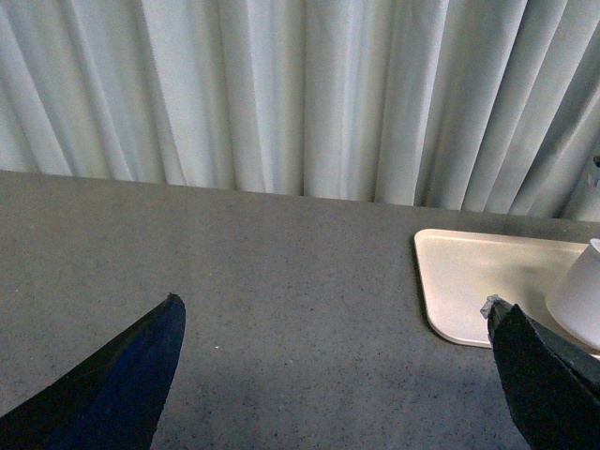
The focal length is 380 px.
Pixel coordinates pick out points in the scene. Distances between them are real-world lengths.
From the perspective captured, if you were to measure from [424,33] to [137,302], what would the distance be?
52.0cm

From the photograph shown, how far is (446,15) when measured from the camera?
1.683ft

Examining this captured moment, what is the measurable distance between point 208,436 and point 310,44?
1.710 feet

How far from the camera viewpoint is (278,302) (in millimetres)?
457

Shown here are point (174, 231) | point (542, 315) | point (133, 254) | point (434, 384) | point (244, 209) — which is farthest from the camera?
point (244, 209)

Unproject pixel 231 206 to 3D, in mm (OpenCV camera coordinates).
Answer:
(-124, -43, 677)

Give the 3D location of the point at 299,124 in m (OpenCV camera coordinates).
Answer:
(0.000, -0.185, 0.652)

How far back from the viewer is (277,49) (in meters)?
0.583

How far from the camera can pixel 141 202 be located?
68.4 centimetres

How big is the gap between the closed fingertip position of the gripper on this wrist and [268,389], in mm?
286

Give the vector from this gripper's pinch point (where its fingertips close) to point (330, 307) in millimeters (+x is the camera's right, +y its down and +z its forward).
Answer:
(28, 72, 349)

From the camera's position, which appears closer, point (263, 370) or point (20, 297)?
point (263, 370)

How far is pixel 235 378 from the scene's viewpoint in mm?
363

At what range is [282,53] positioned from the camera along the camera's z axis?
590 millimetres

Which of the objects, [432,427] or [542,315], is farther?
[542,315]

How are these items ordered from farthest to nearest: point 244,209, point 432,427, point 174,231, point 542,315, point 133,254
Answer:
point 244,209 > point 174,231 > point 133,254 > point 542,315 > point 432,427

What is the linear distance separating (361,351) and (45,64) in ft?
2.276

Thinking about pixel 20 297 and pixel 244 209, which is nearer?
pixel 20 297

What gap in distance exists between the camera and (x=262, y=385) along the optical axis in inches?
14.08

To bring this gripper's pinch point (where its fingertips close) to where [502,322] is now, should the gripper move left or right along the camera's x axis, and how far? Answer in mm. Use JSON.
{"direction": "right", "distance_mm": 42}

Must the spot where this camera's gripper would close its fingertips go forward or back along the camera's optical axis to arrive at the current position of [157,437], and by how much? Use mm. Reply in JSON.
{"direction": "forward", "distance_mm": 211}

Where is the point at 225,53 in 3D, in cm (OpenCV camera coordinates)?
(-11.5, -27.3, 57.5)

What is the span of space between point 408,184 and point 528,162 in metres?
0.192

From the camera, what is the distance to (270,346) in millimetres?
398

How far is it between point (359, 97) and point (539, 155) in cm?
31.1

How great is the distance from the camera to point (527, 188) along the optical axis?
647 mm

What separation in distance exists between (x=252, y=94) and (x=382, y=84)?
20.7cm
